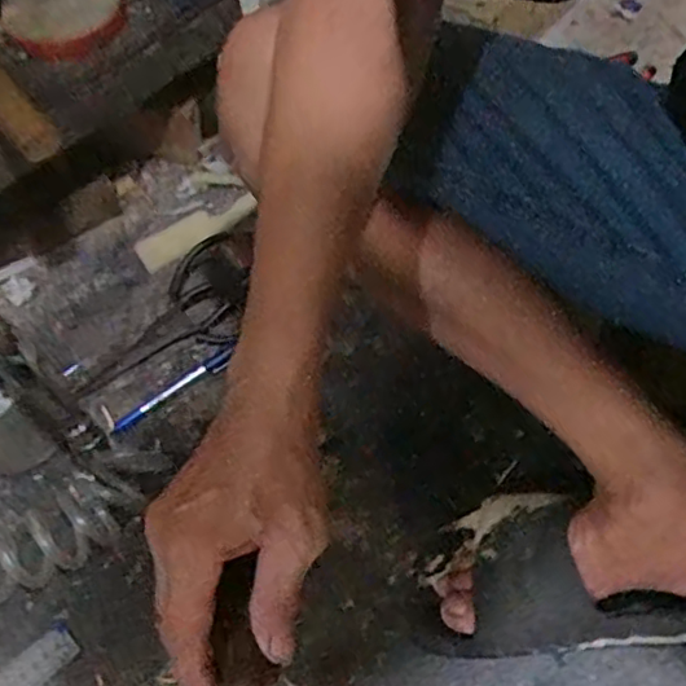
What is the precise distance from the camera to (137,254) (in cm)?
77.0

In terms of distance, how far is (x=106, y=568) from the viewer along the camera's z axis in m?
0.596

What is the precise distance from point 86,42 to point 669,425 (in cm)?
55.1

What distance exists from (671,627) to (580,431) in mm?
168

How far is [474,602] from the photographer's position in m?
0.513

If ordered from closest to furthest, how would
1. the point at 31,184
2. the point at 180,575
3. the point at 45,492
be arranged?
1. the point at 180,575
2. the point at 45,492
3. the point at 31,184

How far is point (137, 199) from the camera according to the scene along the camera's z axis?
2.734 feet

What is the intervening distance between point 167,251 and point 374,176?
0.446 m

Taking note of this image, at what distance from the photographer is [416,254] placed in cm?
45.3

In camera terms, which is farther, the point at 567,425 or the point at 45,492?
the point at 45,492

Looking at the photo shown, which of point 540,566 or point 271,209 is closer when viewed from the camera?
point 271,209

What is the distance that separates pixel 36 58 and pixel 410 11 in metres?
0.416

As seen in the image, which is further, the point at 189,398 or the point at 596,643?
the point at 189,398

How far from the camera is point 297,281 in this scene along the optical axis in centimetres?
36.1

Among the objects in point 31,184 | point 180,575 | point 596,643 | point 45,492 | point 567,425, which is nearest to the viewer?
point 180,575

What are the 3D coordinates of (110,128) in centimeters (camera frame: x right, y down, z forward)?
(-21.7, -20.0, 71.7)

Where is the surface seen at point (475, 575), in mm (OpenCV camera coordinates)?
(93, 164, 522)

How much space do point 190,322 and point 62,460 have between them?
165mm

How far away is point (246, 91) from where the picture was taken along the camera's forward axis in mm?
501

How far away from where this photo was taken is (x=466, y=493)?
61.5 cm

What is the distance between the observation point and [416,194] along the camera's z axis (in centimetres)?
43.9

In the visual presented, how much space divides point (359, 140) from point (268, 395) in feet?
0.415

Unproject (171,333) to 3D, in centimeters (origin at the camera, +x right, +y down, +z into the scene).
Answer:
(-16.0, -0.9, 70.9)
